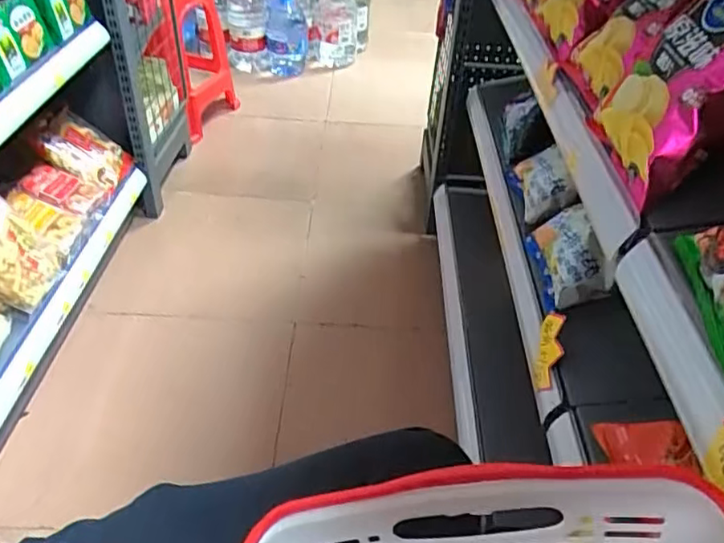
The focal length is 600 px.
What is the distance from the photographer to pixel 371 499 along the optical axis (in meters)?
0.40

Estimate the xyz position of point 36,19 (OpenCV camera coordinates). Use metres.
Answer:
(-0.580, -0.448, 1.076)

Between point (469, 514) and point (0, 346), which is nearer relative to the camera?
point (469, 514)

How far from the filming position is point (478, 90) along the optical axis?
1424 mm

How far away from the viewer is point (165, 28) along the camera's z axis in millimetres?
1608

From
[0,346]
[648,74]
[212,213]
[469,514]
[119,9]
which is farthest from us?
[212,213]

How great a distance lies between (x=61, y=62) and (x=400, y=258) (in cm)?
92.1

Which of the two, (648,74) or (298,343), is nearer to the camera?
(648,74)

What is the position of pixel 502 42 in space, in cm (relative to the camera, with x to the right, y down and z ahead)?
(31.1, -50.7, 134.1)

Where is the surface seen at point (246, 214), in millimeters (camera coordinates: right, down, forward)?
(-334, -166, 1748)

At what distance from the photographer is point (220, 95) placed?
2138 millimetres

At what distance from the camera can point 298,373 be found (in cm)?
137.6

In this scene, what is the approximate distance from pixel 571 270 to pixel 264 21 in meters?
2.09

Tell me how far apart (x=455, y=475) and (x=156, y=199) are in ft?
4.84

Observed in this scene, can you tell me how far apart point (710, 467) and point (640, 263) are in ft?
0.66

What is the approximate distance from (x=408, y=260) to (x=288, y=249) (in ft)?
1.12

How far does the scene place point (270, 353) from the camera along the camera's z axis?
137.5 centimetres

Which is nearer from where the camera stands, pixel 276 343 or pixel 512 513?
pixel 512 513

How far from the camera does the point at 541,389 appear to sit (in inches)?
29.17

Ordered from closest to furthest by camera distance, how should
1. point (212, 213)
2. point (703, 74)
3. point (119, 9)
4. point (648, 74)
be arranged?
point (703, 74), point (648, 74), point (119, 9), point (212, 213)

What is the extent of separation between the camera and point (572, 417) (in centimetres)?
68.4

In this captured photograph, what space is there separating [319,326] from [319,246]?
1.407 ft

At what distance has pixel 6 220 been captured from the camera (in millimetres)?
1087
